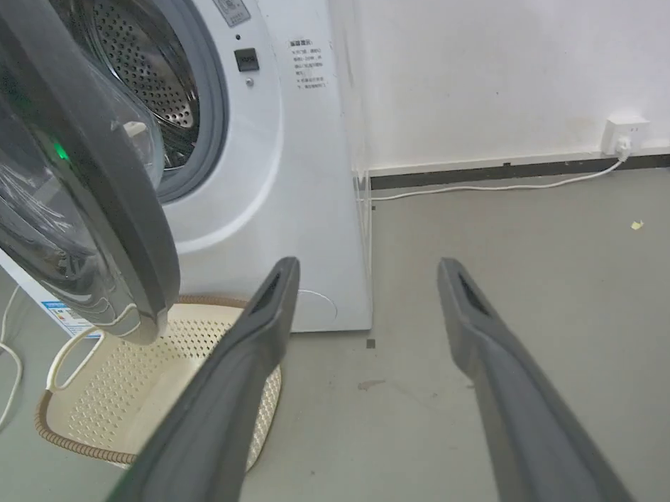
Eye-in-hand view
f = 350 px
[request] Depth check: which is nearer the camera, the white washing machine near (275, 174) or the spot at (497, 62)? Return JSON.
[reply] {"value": "white washing machine near (275, 174)"}
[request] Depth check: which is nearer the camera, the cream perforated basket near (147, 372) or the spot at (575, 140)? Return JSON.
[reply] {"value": "cream perforated basket near (147, 372)"}
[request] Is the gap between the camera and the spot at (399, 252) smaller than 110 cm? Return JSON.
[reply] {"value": true}
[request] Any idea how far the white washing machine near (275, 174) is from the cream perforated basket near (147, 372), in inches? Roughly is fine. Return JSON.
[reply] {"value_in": 18}
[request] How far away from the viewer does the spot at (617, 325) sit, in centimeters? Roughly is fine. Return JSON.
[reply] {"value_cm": 58}
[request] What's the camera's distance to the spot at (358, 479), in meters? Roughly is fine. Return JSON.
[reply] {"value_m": 0.48}
